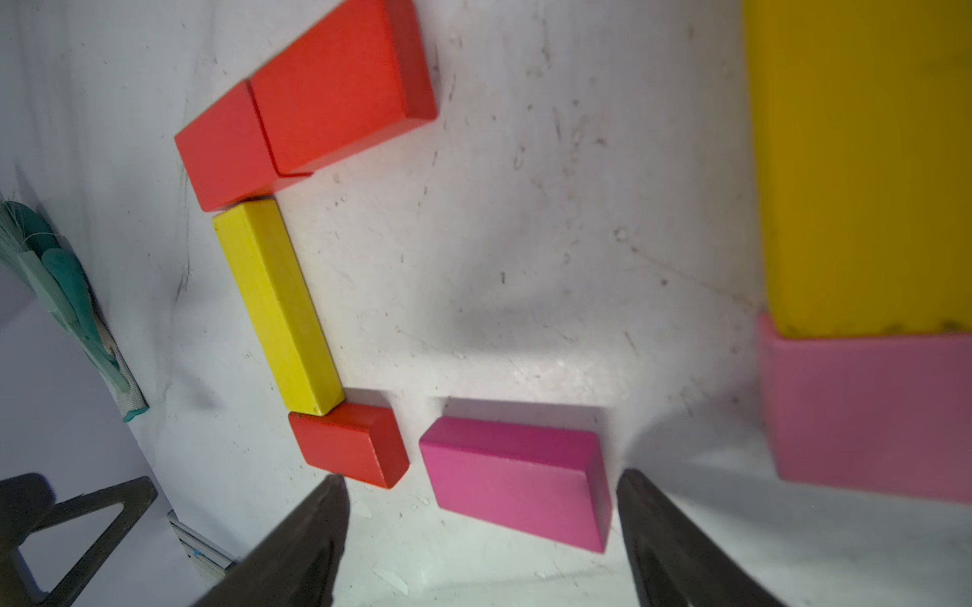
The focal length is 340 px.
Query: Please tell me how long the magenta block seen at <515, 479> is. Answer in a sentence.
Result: The longest visible dimension of the magenta block seen at <515, 479> is 6.2 cm.
